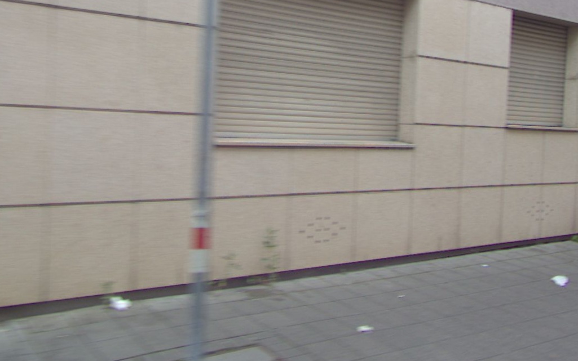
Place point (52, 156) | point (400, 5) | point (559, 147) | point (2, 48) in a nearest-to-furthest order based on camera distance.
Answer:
point (2, 48) → point (52, 156) → point (400, 5) → point (559, 147)

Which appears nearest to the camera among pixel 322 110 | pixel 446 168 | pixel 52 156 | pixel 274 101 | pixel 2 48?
pixel 2 48

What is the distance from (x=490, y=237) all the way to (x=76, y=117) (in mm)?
5201

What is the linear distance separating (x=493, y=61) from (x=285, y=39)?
2.88 m

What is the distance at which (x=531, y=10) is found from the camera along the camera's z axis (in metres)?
7.19

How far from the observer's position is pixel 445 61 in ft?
20.6

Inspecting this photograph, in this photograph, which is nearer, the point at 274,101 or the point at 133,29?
the point at 133,29

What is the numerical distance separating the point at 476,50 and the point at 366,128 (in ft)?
5.51

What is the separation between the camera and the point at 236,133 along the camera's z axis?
16.2ft

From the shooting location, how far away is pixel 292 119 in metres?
5.36

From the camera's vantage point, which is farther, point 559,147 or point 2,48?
point 559,147

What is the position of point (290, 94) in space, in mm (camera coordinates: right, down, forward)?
(0, -784, 5285)

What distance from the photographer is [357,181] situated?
5592 mm

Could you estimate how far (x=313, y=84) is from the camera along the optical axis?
5425mm

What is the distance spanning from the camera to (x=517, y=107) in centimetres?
759

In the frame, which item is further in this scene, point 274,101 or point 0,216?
point 274,101

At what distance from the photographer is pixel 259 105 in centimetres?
511

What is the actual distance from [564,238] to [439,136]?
121 inches

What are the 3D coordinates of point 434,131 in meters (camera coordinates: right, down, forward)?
(1.53, -0.52, 6.26)

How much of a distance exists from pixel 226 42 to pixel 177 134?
101cm

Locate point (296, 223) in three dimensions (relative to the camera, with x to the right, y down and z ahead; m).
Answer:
(0.05, 0.37, 5.17)

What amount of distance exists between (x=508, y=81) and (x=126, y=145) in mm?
5337

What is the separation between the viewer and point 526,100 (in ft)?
25.4
